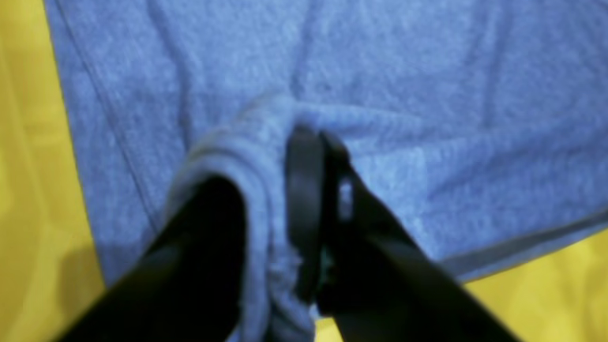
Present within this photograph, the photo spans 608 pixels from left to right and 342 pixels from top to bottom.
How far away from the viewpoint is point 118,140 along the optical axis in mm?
222

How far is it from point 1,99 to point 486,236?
0.886ft

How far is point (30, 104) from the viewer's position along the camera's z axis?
21.7cm

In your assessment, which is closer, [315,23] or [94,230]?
[94,230]

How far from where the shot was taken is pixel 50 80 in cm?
22.4

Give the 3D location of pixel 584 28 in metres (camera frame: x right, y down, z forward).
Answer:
(0.210, -0.106, 0.338)

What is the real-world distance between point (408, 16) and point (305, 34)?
0.251 feet

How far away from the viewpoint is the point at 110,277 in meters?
0.197

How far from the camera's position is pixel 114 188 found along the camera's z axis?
8.36 inches

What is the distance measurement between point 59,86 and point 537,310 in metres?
0.296

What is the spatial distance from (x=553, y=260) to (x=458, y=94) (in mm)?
119

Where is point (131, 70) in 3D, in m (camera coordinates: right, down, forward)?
(-0.096, -0.055, 0.237)

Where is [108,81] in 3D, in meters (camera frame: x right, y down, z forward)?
(-0.106, -0.048, 0.231)

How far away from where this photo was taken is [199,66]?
0.812ft

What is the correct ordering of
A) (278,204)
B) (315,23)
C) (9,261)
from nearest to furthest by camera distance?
(278,204), (9,261), (315,23)

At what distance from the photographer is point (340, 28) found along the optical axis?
282 mm

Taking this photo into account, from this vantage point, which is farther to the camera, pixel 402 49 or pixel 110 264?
pixel 402 49

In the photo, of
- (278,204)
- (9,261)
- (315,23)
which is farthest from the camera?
(315,23)

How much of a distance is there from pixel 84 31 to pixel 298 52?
0.123m

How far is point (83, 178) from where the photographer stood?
21.0 centimetres

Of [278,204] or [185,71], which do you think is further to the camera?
[185,71]

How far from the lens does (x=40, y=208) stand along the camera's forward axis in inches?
7.88

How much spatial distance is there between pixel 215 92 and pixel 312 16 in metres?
0.085
